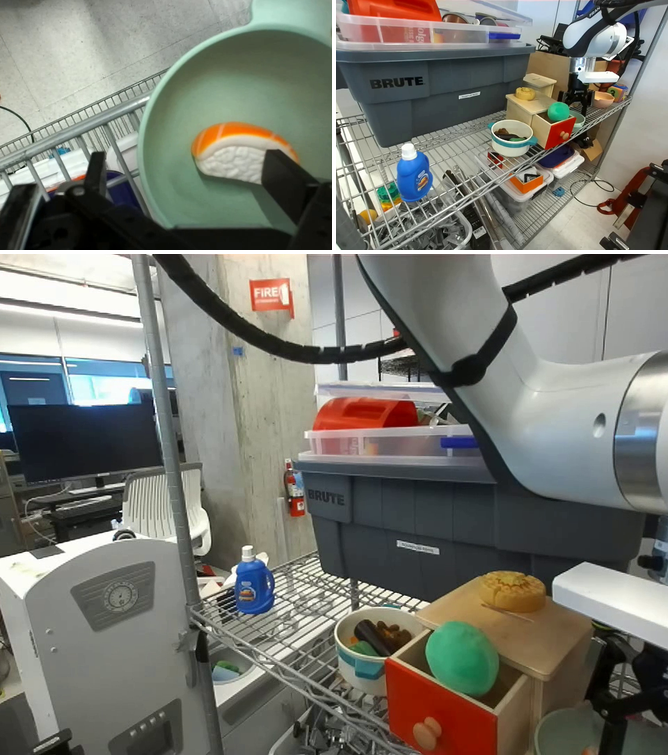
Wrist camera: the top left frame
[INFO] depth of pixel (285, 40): 142mm
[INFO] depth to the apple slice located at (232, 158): 172mm
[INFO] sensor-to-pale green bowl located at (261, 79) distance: 162mm
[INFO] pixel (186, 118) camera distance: 170mm
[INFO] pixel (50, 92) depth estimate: 863mm
